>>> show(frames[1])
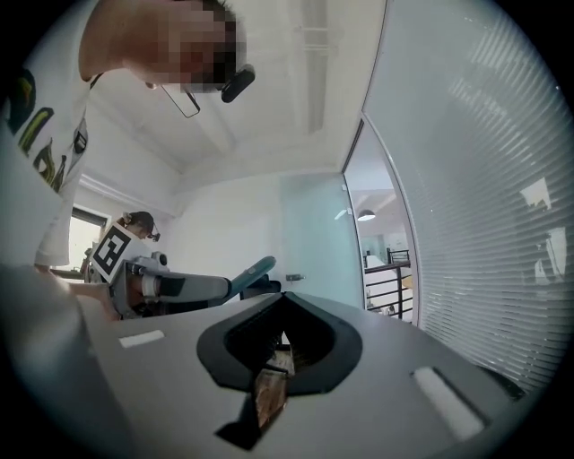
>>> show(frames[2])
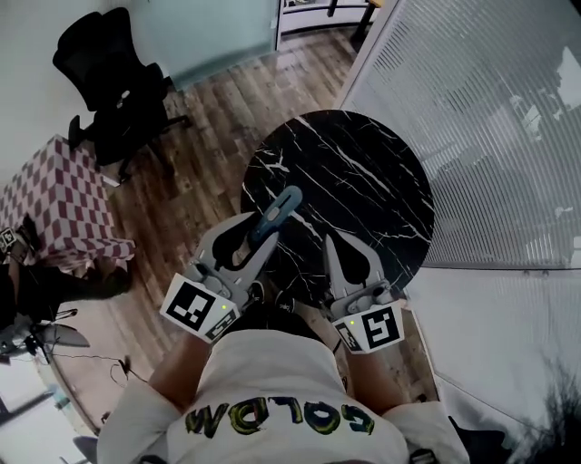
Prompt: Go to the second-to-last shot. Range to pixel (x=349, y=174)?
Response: 181 centimeters

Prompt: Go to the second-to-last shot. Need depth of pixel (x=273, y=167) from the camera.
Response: 197 centimeters

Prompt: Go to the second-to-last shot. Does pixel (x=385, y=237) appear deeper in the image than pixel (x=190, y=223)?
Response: yes

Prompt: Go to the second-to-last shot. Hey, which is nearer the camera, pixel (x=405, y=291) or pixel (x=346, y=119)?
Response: pixel (x=346, y=119)

